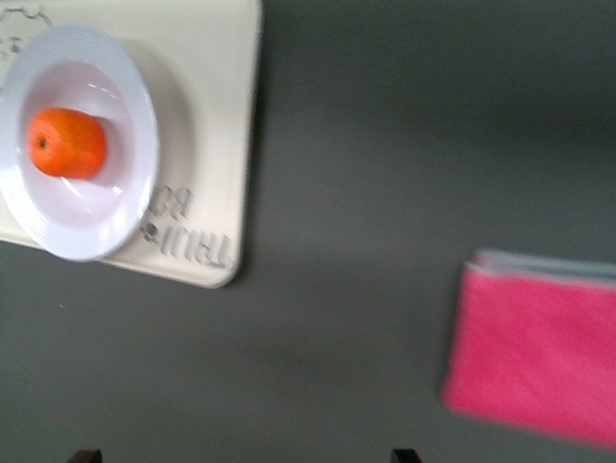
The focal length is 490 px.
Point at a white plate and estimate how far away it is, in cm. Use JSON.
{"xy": [72, 66], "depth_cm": 50.2}
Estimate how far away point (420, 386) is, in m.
0.396
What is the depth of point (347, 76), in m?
0.383
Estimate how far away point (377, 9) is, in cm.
36.5
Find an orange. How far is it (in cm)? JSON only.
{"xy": [65, 138], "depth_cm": 44.7}
